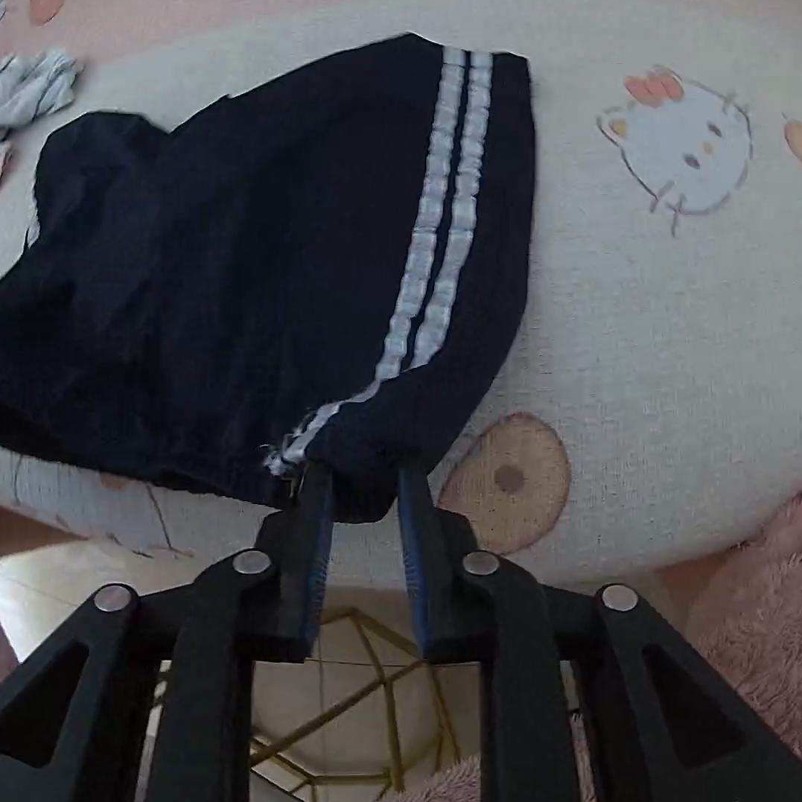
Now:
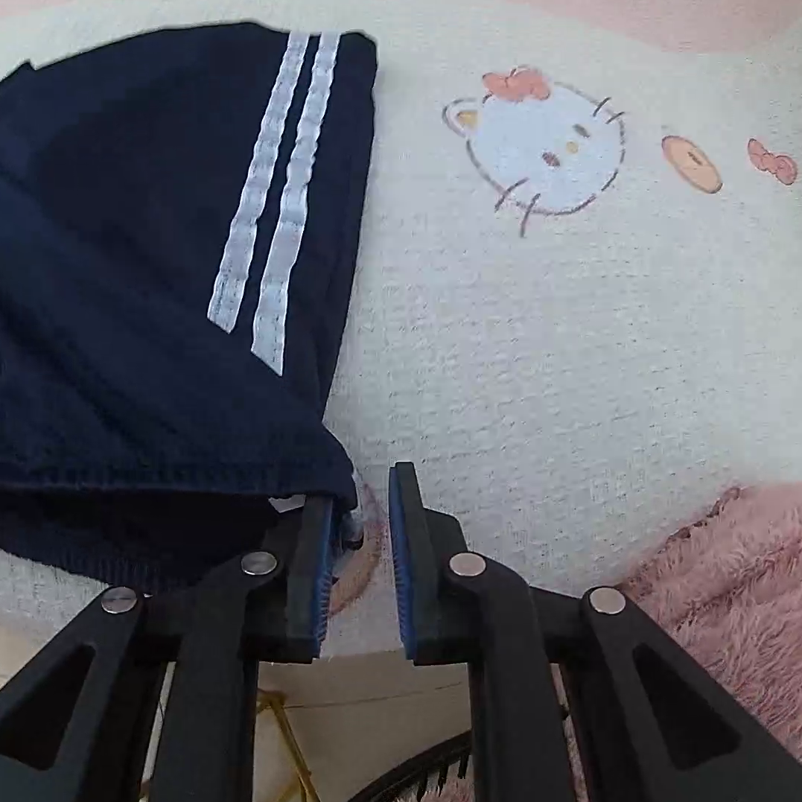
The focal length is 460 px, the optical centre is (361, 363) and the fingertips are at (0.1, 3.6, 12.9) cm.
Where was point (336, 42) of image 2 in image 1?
[488, 63]
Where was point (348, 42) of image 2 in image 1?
[500, 61]
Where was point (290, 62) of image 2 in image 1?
[448, 80]
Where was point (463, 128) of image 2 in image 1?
[616, 137]
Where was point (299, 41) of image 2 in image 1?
[454, 58]
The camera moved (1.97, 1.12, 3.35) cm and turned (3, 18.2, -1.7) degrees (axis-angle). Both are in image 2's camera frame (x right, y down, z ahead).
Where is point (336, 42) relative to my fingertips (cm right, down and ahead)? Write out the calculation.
In image 1: (488, 63)
Lens distortion: too large to triangulate
Estimated depth ≈ 18.5 cm
Right of the camera ≈ -1.2 cm
Down from the camera ≈ -15.7 cm
Offset = (right, down, depth) − fingertips = (-1.2, -15.7, 18.5) − (0.1, 3.6, 12.9) = (-1.3, -19.3, 5.6) cm
Would closing now pinch that exact spot? no
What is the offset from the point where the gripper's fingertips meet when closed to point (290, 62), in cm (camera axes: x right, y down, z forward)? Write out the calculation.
In image 1: (448, 80)
Lens distortion: too large to triangulate
Estimated depth ≈ 17.6 cm
Right of the camera ≈ -3.3 cm
Down from the camera ≈ -13.8 cm
Offset = (right, down, depth) − fingertips = (-3.3, -13.8, 17.6) − (0.1, 3.6, 12.9) = (-3.4, -17.4, 4.7) cm
Would closing now pinch that exact spot? no
